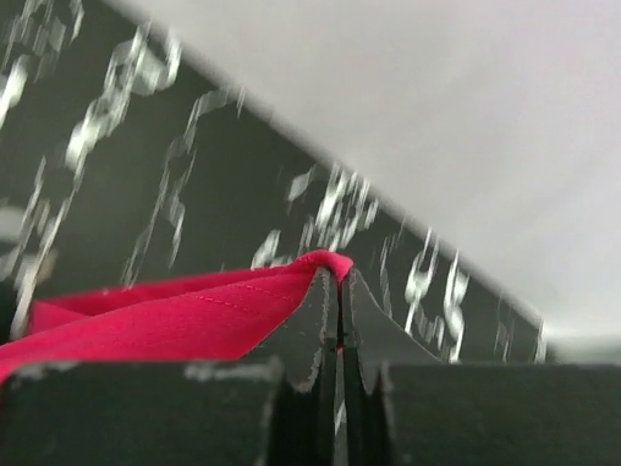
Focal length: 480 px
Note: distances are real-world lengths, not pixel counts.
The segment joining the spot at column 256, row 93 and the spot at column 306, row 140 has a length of 0.043 m.
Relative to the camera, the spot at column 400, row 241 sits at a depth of 0.331 m.
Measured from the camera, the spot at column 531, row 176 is 0.270 m away.
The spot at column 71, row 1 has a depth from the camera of 0.233 m.
